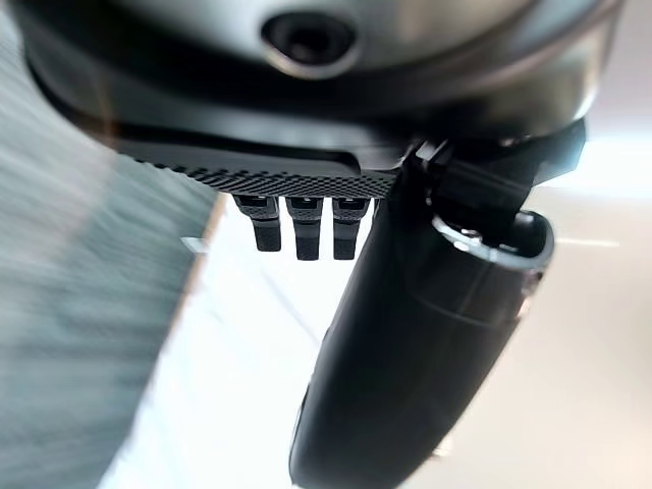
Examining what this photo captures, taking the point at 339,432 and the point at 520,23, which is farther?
the point at 339,432

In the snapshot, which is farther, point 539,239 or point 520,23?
point 539,239

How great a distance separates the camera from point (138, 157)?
2.42 inches

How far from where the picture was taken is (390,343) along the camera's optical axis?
72mm

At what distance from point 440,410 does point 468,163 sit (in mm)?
55

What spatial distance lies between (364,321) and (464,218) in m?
0.033

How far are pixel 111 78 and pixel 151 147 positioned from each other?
12mm

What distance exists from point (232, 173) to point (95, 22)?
0.034m

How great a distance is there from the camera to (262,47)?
0.151 ft

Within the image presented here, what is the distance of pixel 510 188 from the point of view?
62mm

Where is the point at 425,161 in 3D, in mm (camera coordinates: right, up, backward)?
(18, 20, -65)

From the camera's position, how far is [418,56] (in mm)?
46

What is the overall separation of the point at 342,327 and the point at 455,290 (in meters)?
0.032

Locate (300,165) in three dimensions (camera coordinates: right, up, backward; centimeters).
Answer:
(-0.9, 2.0, -6.7)

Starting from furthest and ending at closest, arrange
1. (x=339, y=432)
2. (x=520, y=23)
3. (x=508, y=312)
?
(x=339, y=432) > (x=508, y=312) > (x=520, y=23)

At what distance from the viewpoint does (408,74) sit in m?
0.047

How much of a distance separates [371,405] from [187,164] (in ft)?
0.236

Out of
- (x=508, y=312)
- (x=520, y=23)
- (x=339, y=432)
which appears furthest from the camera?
(x=339, y=432)

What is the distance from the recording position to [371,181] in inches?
3.07

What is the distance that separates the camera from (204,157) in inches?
2.44

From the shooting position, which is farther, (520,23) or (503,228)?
(503,228)

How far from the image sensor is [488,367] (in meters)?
0.069

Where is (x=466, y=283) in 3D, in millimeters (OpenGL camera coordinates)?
(25, -5, -61)
